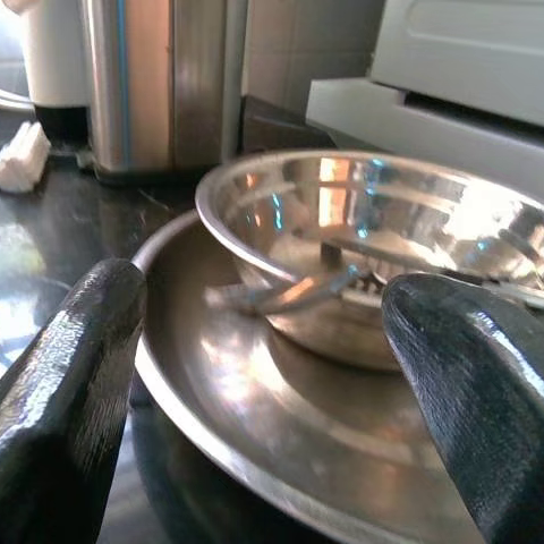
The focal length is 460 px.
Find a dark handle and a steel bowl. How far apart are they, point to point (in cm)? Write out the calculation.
Dark handle: pixel (481, 362), depth ~ 6.9 cm
Steel bowl: pixel (297, 214), depth ~ 22.5 cm
Offset in the image plane ~ 3.9 cm
Depth offset = 22.5 - 6.9 = 15.6 cm
Straight-line distance = sqrt(offset in the image plane**2 + depth offset**2) = sqrt(3.9**2 + 15.6**2) = 16.1 cm
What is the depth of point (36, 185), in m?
0.330
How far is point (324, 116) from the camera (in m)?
0.564
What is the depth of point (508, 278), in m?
0.190
